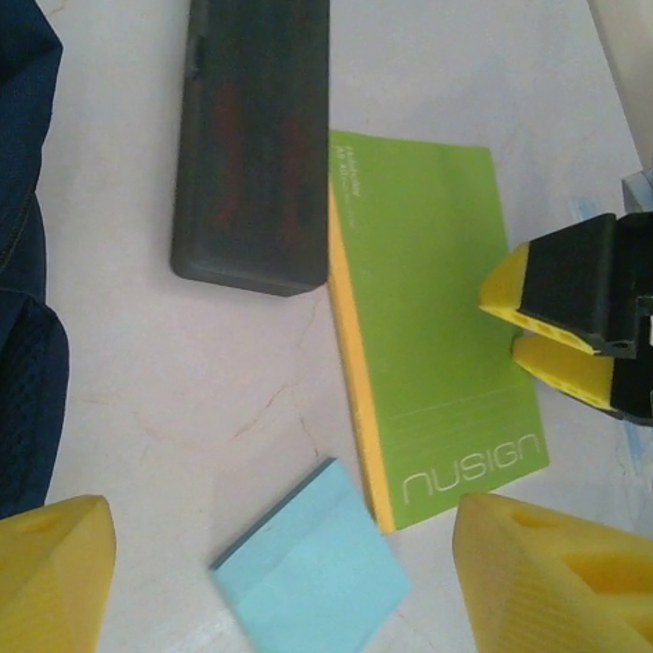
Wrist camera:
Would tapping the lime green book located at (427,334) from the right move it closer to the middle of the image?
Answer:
yes
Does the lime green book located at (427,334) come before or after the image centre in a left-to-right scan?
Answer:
after
